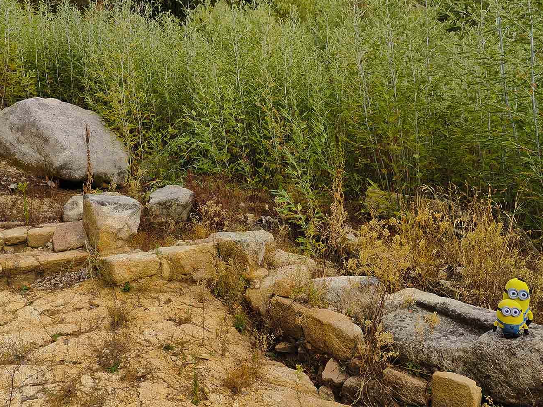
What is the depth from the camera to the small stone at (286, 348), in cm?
308.6
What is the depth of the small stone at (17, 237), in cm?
394.9
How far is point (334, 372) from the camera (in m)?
2.76
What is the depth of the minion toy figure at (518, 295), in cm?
242.8
